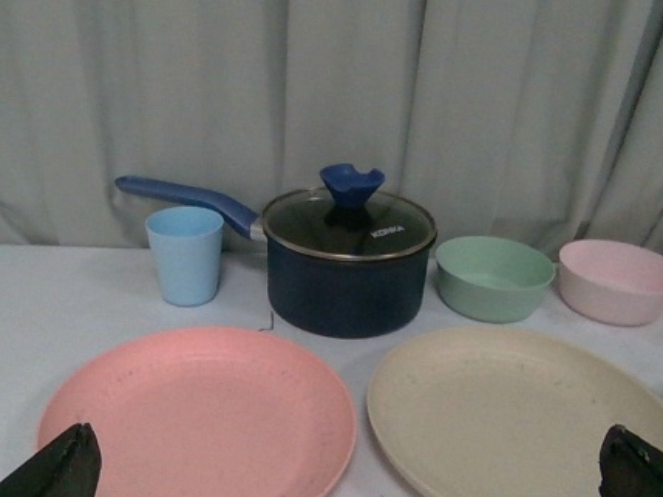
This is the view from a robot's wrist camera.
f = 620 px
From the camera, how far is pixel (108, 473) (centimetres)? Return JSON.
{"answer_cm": 40.4}
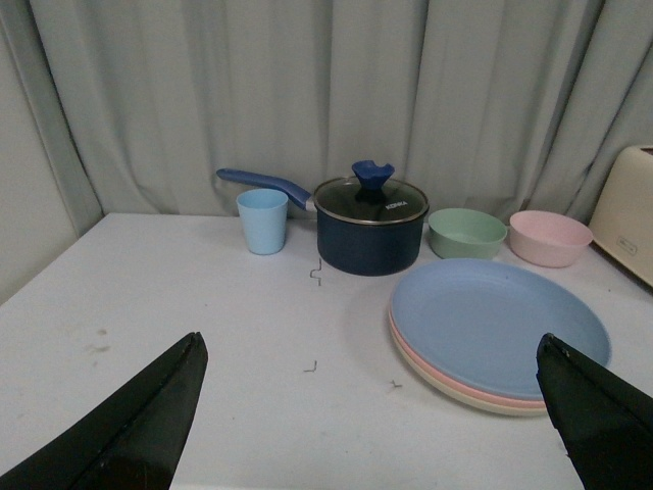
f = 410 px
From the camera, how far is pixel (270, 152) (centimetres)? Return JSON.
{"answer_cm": 64.0}
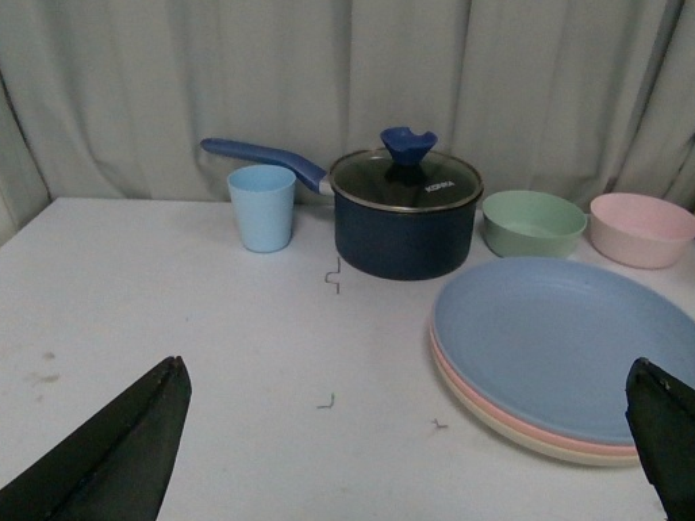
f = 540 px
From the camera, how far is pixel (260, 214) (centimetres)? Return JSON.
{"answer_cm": 58.9}
